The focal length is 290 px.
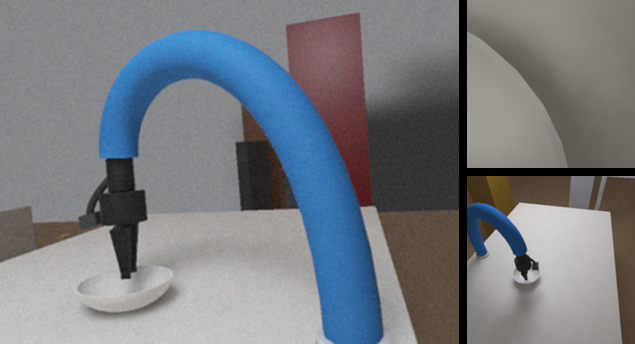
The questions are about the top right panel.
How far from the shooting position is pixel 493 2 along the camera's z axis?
126 mm

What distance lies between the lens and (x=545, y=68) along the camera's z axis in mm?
135

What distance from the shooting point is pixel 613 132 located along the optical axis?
14.9cm

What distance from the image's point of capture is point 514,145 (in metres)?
0.113

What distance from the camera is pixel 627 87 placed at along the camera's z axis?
0.149 m
